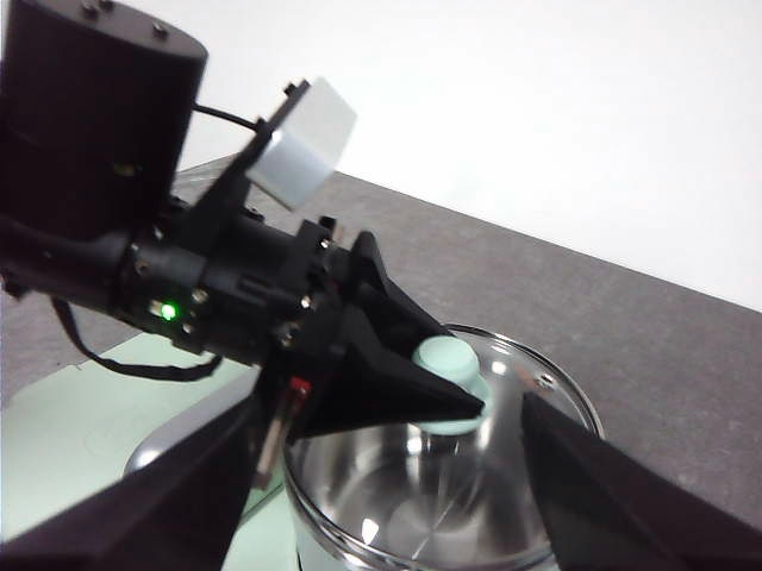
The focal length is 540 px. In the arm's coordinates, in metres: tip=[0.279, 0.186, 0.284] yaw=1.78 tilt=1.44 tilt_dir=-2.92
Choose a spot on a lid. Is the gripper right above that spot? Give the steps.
Lid: at (400, 494)
Spot straight below the gripper: below the image
Error right in the image ≈ 0.001 m
Error up in the image ≈ 0.110 m
Image right, in the arm's axes = (cos(yaw), sin(yaw)) = (cos(1.78), sin(1.78)) = (-0.208, 0.978)
Image up, in the arm's axes = (-sin(yaw), cos(yaw)) = (-0.978, -0.208)
Move = error right × image right + error up × image up = 0.001 × (-0.208, 0.978) + 0.110 × (-0.978, -0.208) = (-0.108, -0.022) m
Target = tip + move = (0.279, 0.186) + (-0.108, -0.022) = (0.171, 0.164) m
Distance to move = √((-0.108)² + (-0.022)²) = 0.110 m
Lined up (within 0.02 m)? 0.110 ≥ 0.02, so no
